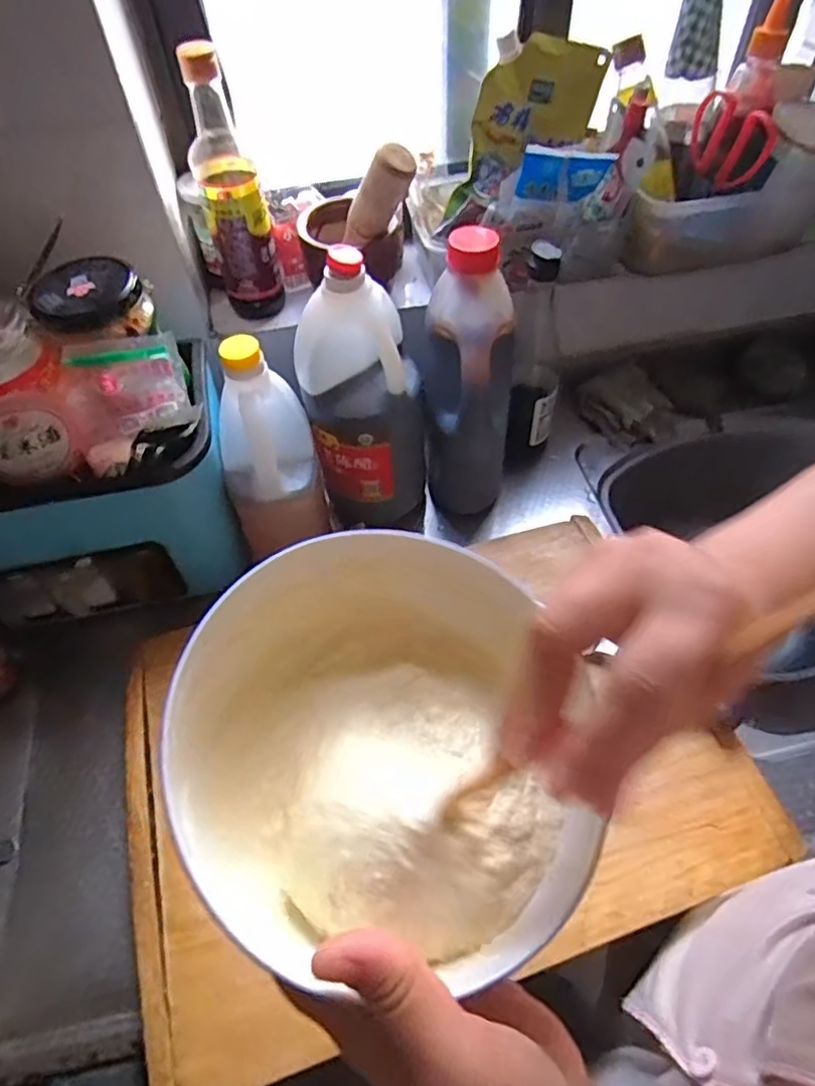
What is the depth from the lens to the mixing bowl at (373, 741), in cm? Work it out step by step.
Edge pixels: (341, 532), (341, 998)
Actual size across the line of sight ≈ 19.1 cm
Apparent size = 998 - 532 = 466 px
Focal length ≈ 620 px
Distance from the camera = focal length × actual size / apparent size = 620 × 19.1 / 466 = 25.4 cm
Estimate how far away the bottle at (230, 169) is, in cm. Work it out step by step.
Edge pixels: (187, 42), (265, 318)
Actual size across the line of sight ≈ 28.5 cm
Apparent size = √((265 - 187)² + (318 - 42)²) = 287 px
Distance from the camera = focal length × actual size / apparent size = 620 × 28.5 / 287 = 61.6 cm
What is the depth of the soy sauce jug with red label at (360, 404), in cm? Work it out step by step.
Edge pixels: (330, 246), (407, 530)
Actual size across the line of sight ≈ 28.4 cm
Apparent size = √((407 - 330)² + (530 - 246)²) = 294 px
Distance from the camera = focal length × actual size / apparent size = 620 × 28.4 / 294 = 59.9 cm
